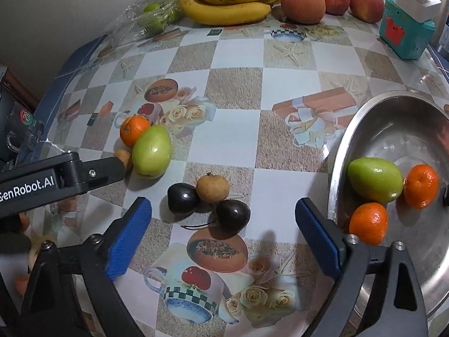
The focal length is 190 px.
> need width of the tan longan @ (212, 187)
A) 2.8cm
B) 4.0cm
A
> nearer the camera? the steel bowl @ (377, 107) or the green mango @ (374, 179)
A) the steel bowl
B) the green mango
B
